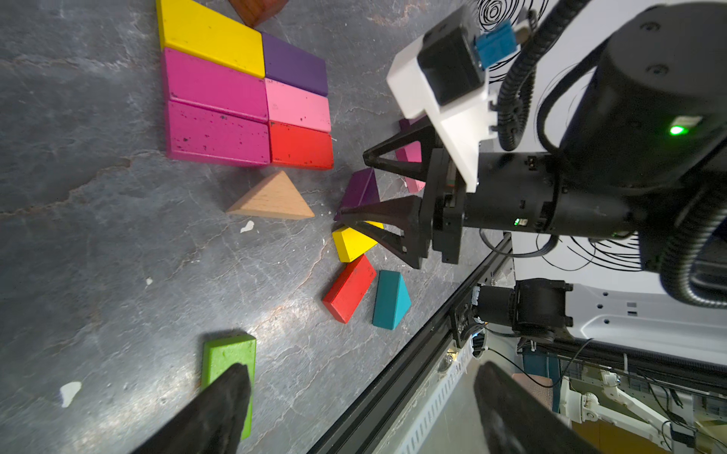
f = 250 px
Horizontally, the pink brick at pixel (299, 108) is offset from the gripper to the left.
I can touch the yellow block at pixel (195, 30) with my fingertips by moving 101 mm left, 120 mm up and 128 mm forward.
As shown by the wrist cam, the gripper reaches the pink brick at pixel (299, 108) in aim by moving up.
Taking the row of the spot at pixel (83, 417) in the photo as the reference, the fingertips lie above it.
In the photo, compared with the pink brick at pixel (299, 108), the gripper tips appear lower.
